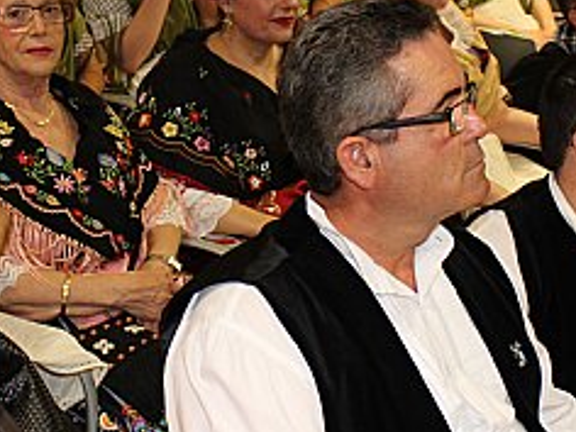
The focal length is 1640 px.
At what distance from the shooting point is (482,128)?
2438 millimetres

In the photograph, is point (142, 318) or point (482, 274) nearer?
point (482, 274)

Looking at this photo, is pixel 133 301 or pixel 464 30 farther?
pixel 464 30

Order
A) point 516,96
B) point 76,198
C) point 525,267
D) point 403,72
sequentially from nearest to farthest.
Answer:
point 403,72
point 525,267
point 76,198
point 516,96

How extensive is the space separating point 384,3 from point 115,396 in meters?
1.05

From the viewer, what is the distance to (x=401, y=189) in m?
2.37

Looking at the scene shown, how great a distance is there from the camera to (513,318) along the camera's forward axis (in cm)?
257

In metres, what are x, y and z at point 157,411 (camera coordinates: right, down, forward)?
(-0.24, 0.36, 3.08)

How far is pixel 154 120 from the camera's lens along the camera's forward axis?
12.8 ft

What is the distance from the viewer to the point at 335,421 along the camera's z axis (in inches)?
88.4

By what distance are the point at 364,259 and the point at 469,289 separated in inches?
8.5

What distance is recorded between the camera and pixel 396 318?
2.40 metres

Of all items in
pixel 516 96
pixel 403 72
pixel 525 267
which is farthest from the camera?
pixel 516 96

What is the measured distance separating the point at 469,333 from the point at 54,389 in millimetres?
911

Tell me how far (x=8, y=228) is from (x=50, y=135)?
41 cm

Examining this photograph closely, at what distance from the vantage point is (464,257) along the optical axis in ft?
8.43

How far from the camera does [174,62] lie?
392 centimetres

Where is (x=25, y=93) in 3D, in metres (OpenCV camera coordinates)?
(-0.57, -0.26, 3.53)

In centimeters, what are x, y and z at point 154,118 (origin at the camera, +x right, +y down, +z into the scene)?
(-32, -23, 390)

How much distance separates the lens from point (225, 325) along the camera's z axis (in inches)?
87.8

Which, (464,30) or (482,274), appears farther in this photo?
(464,30)

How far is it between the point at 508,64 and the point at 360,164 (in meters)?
3.08

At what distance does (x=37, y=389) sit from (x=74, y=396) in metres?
0.31
